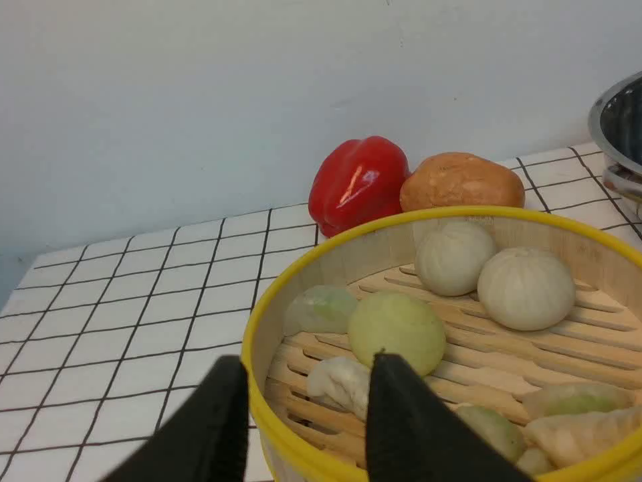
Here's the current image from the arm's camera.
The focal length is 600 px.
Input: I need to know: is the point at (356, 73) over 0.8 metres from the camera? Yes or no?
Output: No.
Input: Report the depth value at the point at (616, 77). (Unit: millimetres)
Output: 555 millimetres.
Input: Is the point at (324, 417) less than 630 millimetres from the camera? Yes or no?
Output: Yes.
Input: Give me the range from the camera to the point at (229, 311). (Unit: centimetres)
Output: 45.6 centimetres.
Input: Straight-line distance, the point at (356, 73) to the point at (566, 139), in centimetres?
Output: 20.9 centimetres.
